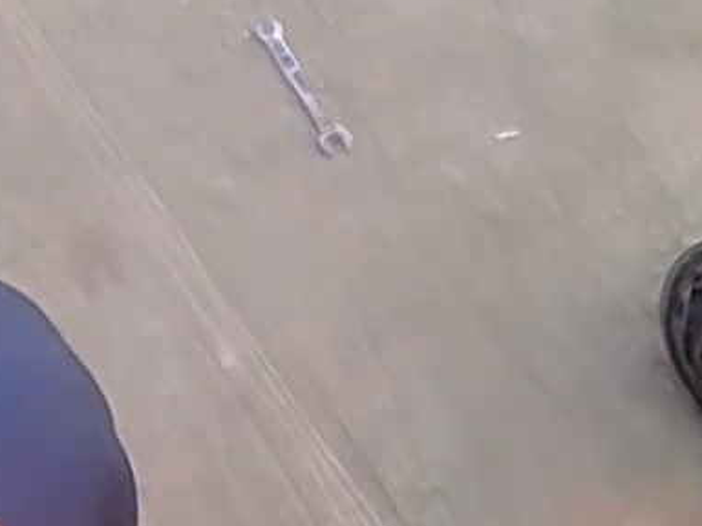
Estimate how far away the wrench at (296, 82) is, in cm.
89.4
